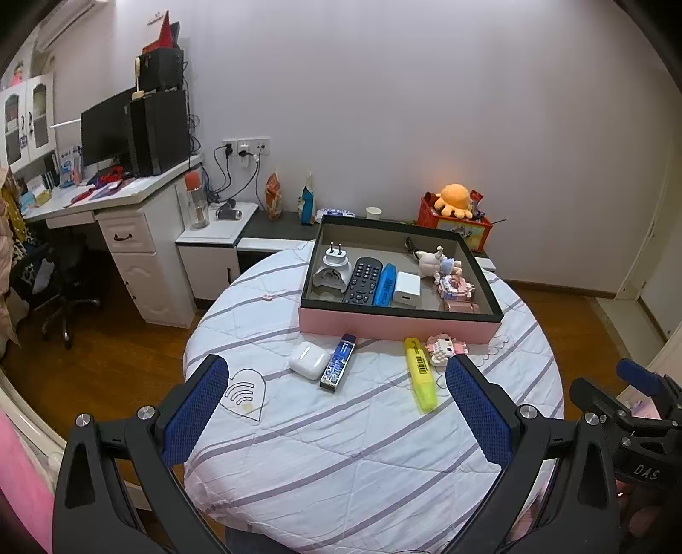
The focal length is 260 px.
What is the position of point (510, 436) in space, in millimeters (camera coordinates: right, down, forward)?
(53, 47, 56)

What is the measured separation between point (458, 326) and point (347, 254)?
0.24m

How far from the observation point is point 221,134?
3.490 ft

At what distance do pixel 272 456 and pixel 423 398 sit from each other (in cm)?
17.6

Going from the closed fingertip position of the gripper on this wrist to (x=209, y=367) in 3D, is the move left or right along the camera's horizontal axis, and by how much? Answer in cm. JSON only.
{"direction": "left", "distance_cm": 5.1}

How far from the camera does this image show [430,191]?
1.22 m

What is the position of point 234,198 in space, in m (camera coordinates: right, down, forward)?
(-0.531, -0.433, 1.271)

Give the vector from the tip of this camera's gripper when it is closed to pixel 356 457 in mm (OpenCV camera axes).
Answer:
(22, 142, 87)

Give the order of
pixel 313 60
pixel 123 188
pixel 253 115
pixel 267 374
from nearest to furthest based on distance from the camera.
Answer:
pixel 267 374 < pixel 123 188 < pixel 313 60 < pixel 253 115

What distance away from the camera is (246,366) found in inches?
11.44

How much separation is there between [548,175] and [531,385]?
1.47 metres

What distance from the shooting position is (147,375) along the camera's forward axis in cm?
93.9

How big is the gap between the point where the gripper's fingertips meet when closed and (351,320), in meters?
0.19

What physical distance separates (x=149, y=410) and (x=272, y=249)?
1.02 metres

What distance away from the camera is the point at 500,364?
30.8 centimetres

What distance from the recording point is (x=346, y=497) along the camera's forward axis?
184 mm

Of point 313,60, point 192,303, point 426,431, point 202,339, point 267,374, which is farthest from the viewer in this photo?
point 192,303

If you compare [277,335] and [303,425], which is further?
[277,335]

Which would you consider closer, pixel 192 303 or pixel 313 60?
pixel 313 60

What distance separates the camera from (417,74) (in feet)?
2.83

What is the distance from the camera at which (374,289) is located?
0.39 metres

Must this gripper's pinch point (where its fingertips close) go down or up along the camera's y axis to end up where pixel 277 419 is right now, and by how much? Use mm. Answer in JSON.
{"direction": "down", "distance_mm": 111}

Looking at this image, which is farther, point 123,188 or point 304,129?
point 304,129

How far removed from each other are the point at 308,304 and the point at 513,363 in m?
0.31

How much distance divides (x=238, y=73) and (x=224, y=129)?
0.962ft

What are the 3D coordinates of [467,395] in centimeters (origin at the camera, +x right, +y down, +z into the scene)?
(5.2, 4.5, 8.6)

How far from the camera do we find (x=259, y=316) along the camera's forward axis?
0.35 meters
